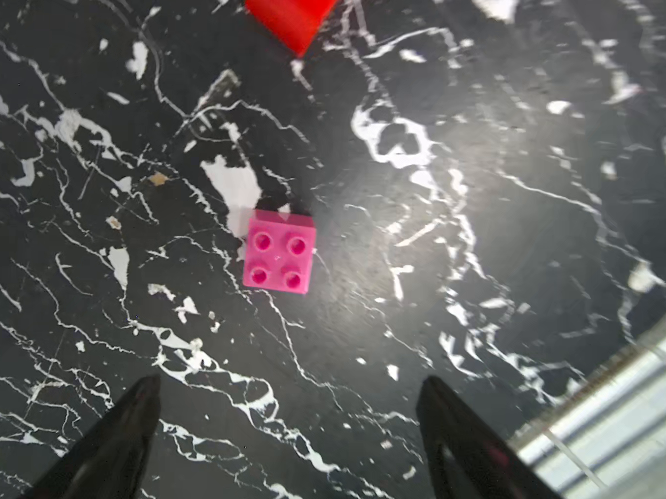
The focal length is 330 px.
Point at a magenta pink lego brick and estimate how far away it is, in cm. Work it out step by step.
Location: (280, 243)
Endpoints: (246, 247), (312, 256)
Apparent size = sqrt((312 - 246)^2 + (256 - 247)^2) = 67 px
Real size ≈ 3.1 cm
Depth = focal length * real size / apparent size = 330 * 3.1 / 67 = 15.3 cm
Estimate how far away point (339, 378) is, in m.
0.195
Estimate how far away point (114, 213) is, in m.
0.173
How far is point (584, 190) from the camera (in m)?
0.168
